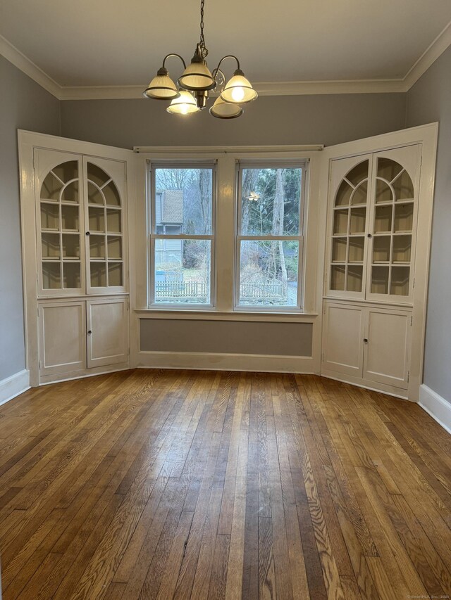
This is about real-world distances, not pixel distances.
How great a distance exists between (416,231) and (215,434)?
2.61 m

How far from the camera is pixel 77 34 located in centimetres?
332

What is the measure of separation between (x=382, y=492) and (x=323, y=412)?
1160mm

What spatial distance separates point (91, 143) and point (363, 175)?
2902 mm

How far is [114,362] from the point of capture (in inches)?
179

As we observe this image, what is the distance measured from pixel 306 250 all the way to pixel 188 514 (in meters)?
3.13

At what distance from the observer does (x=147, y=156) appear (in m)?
4.44

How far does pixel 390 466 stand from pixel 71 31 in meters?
4.18

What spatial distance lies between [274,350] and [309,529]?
2.70m

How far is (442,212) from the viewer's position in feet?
11.0

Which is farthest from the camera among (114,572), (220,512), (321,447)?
(321,447)

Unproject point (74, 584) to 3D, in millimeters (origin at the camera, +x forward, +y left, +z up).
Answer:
(1588, 618, -1167)

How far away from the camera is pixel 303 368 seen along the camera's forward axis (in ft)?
14.9

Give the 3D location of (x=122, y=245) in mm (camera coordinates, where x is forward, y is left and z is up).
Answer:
(4488, 1185, 627)

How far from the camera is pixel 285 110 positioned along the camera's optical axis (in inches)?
169

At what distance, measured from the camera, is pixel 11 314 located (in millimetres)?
3672

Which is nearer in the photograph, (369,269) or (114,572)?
(114,572)

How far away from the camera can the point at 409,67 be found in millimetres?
3785

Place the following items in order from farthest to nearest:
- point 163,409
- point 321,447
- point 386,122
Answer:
point 386,122 > point 163,409 > point 321,447

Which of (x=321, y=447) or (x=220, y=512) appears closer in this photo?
(x=220, y=512)

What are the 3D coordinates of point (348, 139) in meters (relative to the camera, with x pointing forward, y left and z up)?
(4.25, -1.34, 1.76)

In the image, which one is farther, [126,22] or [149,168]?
[149,168]

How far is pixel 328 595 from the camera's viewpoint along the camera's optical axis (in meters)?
1.55
